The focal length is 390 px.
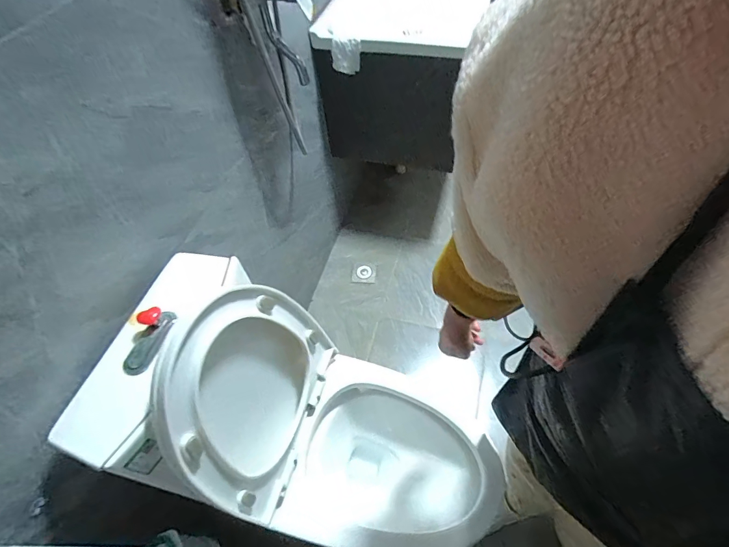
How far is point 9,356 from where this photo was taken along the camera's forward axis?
50.0 centimetres

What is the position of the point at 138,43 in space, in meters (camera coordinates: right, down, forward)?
(-0.329, -0.334, 0.574)

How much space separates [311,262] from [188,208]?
68.0 cm

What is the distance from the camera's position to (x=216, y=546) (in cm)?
79.8

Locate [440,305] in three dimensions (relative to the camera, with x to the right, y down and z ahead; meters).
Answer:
(0.288, 0.122, 1.498)

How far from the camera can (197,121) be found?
2.433ft

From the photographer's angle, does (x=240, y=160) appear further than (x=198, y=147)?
Yes

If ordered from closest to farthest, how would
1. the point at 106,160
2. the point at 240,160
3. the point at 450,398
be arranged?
the point at 106,160 < the point at 240,160 < the point at 450,398

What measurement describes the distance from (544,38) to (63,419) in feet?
2.300

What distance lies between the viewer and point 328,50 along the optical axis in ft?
3.734

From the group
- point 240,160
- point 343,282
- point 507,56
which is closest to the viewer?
point 507,56

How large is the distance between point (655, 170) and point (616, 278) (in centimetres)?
6.7

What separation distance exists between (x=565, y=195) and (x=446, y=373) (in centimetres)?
123.5

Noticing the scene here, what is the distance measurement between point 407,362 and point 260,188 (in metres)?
0.772

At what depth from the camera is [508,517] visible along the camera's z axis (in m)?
0.992

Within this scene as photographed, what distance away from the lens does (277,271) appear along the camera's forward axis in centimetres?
119.1

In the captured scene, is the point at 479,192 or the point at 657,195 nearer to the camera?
the point at 657,195

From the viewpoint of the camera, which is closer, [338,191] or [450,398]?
[450,398]

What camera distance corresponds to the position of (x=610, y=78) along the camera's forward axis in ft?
0.519

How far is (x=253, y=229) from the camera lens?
40.08 inches

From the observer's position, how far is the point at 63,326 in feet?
1.845

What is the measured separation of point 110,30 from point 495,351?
1216mm

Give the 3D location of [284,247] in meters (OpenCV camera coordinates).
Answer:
(-0.243, -0.078, 1.196)
